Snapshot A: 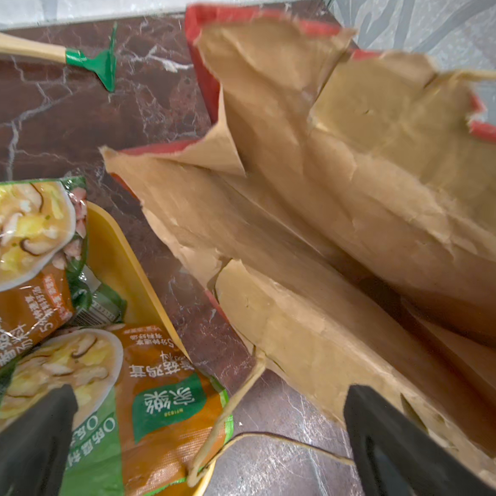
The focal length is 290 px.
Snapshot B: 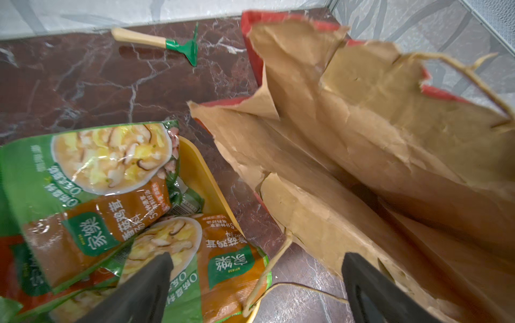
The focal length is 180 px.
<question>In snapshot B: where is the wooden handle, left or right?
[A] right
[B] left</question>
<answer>[B] left</answer>
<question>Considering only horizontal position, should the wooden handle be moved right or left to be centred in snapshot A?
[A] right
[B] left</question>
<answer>[A] right</answer>
